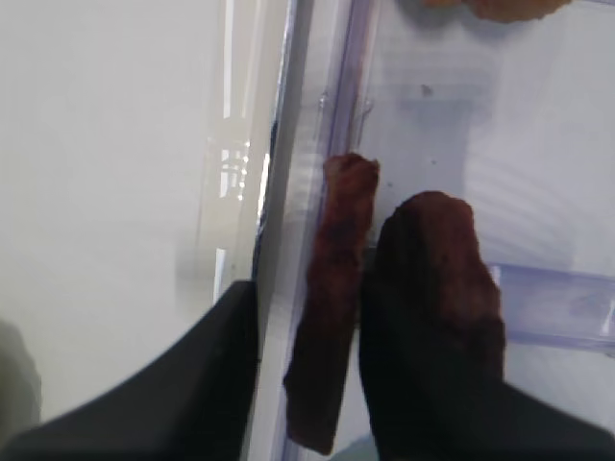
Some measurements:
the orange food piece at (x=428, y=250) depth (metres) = 0.125
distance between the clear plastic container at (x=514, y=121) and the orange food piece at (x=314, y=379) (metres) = 0.143
